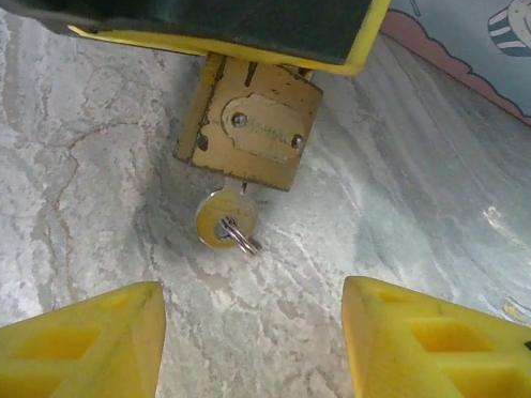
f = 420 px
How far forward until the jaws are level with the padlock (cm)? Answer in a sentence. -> Along the gripper's pointing direction, the padlock lies ahead of the fingertips by 1.4 centimetres.
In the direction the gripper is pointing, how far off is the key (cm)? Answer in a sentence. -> The key lies ahead of the gripper tips, along the gripper axis, by 1.4 centimetres.
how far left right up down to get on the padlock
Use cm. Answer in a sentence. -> To aim the arm at the padlock, jog it 0.0 centimetres left and 3.6 centimetres up.
